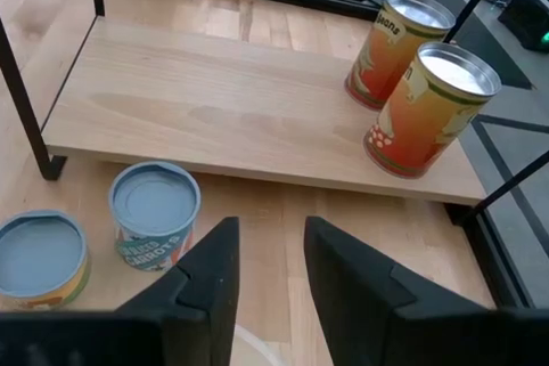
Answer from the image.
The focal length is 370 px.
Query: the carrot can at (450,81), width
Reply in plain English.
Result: About 0.066 meters.
